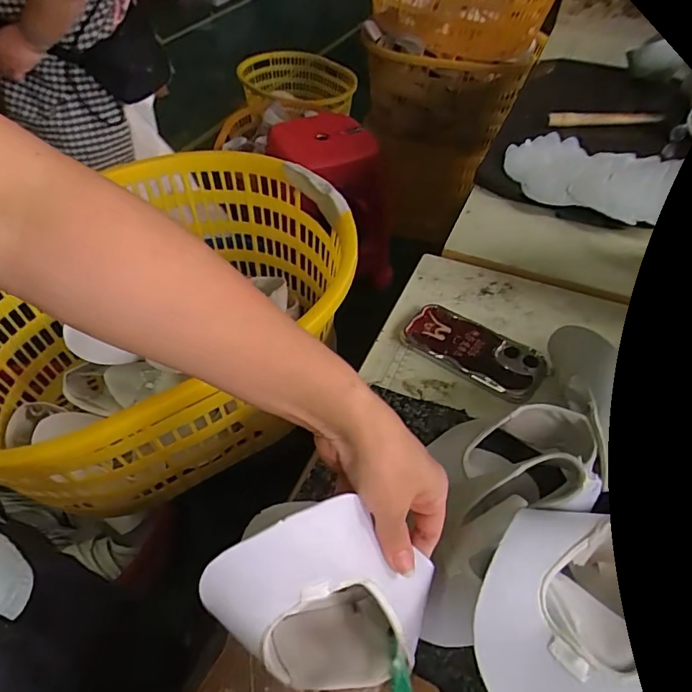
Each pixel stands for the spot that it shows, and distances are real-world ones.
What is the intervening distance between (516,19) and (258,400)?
147.6cm

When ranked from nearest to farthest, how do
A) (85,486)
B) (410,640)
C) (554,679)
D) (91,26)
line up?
(554,679)
(410,640)
(85,486)
(91,26)

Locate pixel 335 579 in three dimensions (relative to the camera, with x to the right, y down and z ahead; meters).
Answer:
(-0.006, 0.143, 0.308)

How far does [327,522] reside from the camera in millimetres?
290

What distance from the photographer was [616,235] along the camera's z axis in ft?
2.403

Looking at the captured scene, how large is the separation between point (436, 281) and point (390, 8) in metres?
1.123

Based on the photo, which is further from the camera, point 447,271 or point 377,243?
point 377,243

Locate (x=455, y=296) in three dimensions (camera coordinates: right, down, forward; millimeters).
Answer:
(147, -67, 677)

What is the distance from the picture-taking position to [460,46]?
1.446 metres

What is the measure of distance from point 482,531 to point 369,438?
158 millimetres

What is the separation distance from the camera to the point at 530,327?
0.644 meters

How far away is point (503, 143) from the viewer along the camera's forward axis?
0.860 m

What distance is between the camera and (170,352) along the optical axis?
28.1cm

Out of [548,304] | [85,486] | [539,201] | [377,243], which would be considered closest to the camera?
[85,486]

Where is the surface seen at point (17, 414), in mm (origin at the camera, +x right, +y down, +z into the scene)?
(-525, 109, 803)

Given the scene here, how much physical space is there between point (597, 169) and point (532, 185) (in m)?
0.113

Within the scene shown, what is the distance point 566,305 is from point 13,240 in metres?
0.621

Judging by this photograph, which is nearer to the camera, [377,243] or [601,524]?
[601,524]

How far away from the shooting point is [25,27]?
94.2 cm

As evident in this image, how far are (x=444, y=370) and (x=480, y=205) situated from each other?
13.77 inches

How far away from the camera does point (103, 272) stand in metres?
0.251

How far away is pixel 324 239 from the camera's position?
0.772 m

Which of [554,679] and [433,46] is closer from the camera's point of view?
[554,679]
